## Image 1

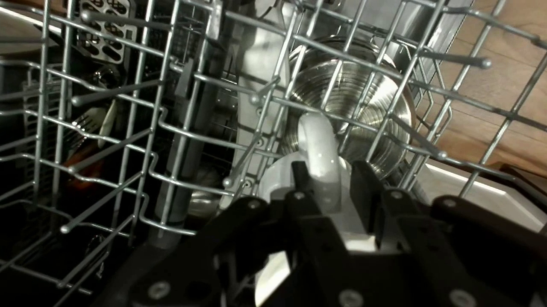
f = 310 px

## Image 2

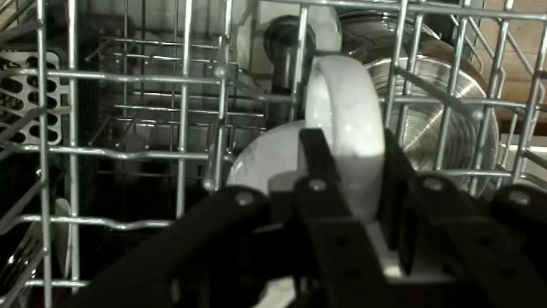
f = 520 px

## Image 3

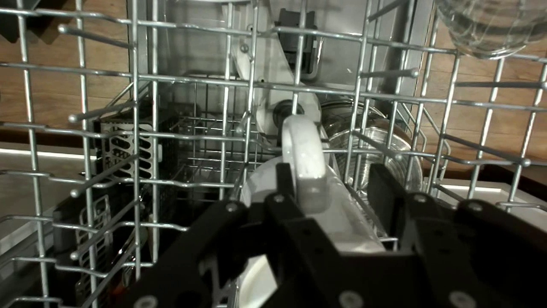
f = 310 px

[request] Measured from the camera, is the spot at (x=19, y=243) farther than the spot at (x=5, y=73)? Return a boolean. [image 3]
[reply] False
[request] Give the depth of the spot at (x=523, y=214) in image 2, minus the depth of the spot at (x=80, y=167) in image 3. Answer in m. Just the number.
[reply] -0.523
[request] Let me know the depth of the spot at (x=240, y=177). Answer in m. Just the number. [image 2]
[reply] 0.205
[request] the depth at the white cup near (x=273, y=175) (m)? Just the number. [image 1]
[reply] 0.213
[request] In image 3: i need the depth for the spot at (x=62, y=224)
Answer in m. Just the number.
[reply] 0.268
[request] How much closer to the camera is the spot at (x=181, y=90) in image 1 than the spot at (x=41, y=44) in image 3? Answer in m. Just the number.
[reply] 0.578
